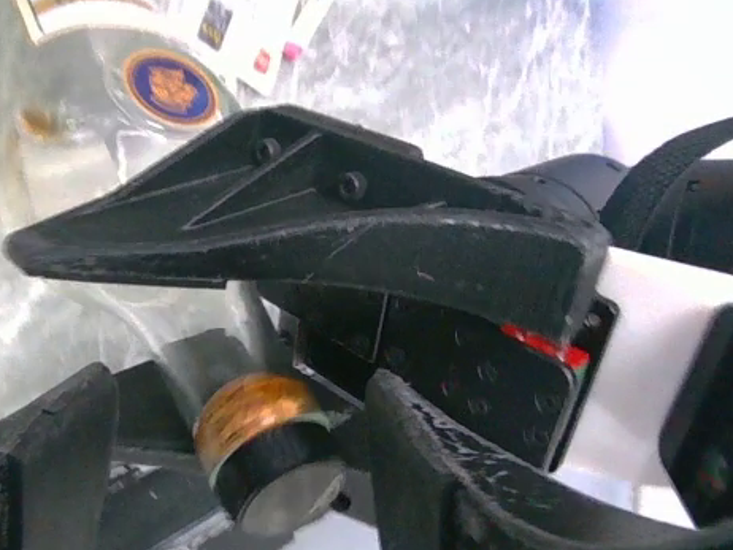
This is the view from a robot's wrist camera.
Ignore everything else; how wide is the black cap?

1.0 inches

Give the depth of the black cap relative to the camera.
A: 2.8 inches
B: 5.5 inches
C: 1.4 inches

B

